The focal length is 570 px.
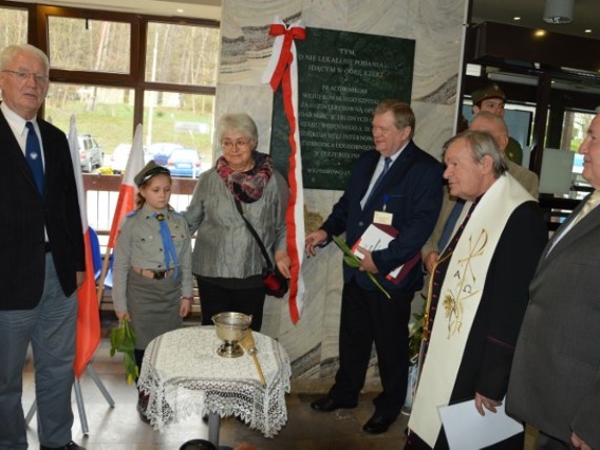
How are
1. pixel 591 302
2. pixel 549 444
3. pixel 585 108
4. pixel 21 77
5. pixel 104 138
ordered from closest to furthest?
pixel 591 302
pixel 549 444
pixel 21 77
pixel 585 108
pixel 104 138

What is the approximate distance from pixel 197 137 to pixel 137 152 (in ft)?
7.27

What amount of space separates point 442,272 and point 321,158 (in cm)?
134

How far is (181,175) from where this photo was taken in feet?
17.8

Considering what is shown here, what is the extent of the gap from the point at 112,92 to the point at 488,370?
14.5 ft

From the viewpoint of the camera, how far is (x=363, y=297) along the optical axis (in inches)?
123

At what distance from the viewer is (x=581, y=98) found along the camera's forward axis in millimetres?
3698

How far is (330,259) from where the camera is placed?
11.5 ft

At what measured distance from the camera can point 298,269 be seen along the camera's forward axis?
325 centimetres

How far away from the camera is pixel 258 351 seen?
2.35 metres

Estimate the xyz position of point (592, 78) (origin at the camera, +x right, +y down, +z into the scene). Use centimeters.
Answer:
(190, -95, 369)

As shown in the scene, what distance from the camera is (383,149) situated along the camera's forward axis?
2947 millimetres

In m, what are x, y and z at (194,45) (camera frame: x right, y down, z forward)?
(-0.97, -1.65, 5.30)

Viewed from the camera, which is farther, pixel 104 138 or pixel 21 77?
pixel 104 138

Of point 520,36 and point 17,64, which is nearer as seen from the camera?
point 17,64

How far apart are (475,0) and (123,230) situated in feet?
12.6

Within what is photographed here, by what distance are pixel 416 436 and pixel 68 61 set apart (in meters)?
4.46

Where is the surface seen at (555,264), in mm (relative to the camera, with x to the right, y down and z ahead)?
(764, 119, 1699)

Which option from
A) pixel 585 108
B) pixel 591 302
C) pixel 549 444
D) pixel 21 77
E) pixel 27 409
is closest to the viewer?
pixel 591 302

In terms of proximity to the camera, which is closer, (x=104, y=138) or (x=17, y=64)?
(x=17, y=64)

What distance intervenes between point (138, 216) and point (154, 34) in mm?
2911

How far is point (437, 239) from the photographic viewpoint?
3.12 meters

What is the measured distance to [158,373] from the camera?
2.10 metres
